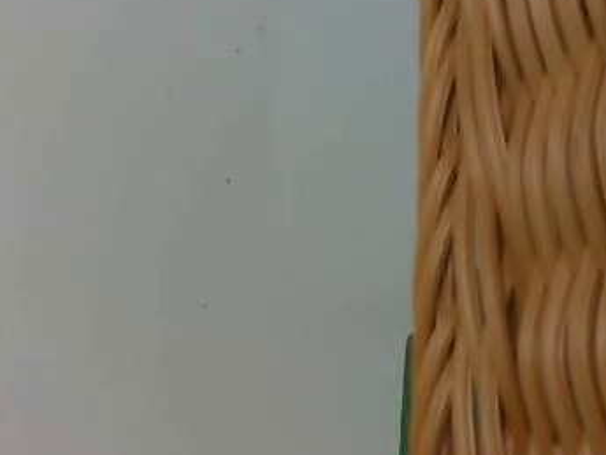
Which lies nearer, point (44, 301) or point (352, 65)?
point (44, 301)

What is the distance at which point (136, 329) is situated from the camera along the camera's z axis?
0.279 meters

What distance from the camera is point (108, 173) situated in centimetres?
28.0

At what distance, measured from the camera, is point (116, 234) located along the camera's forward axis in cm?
27.9

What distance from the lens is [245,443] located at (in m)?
0.293

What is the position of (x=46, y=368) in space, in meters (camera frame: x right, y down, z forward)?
(-0.063, 0.035, 0.264)

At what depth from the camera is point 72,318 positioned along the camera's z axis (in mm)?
269

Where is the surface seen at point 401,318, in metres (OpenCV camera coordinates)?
(0.030, 0.028, 0.325)

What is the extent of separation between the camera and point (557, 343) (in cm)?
12.1

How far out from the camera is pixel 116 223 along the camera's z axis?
27.9cm

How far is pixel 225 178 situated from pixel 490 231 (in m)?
0.173

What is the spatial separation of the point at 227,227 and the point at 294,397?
0.052m

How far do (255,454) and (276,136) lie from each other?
0.090m

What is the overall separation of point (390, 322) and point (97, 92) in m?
0.111

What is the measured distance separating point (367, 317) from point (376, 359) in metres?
0.013

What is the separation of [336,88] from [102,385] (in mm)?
115

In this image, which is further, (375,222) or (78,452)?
(375,222)

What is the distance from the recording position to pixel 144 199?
285 mm

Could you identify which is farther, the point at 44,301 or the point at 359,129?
the point at 359,129

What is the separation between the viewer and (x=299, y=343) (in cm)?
30.6

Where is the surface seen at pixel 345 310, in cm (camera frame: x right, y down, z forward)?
(1.2, 2.4, 31.6)
